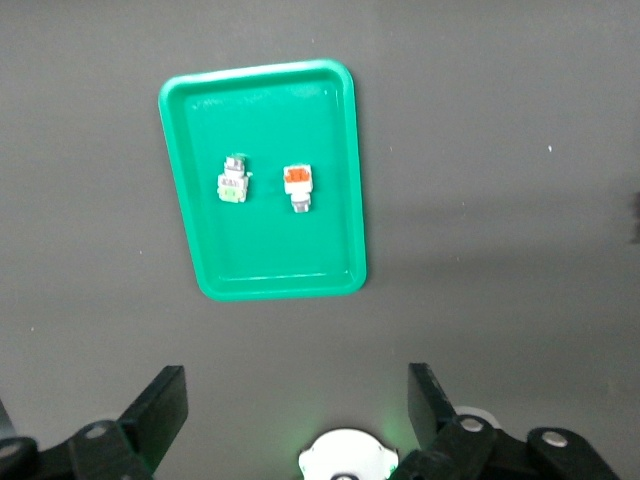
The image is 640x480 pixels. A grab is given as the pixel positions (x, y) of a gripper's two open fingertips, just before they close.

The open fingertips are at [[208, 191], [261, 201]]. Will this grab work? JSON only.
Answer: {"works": true}

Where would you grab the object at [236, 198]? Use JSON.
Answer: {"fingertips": [[233, 205], [238, 148]]}

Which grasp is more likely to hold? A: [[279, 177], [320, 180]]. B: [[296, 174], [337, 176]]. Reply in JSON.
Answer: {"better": "A", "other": "finger_hits_object"}

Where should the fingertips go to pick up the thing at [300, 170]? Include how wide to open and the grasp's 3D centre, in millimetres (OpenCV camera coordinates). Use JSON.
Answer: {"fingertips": [[281, 189], [320, 186]], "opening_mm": 59, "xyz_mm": [-33, -82, 568]}

